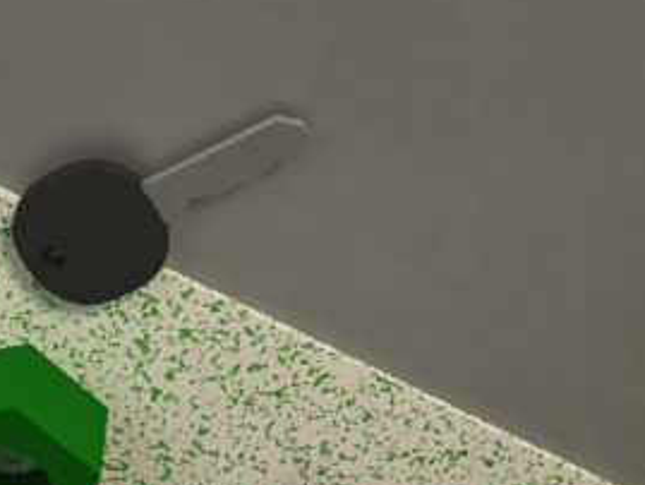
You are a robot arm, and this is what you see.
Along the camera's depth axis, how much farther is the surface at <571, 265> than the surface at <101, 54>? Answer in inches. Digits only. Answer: 1
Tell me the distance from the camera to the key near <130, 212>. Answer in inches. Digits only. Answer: 7
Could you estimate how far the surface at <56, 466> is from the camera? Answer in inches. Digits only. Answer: 7
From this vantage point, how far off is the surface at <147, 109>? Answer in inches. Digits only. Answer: 7
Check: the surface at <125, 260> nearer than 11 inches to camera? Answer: Yep
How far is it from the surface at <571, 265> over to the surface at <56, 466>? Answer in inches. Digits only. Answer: 3
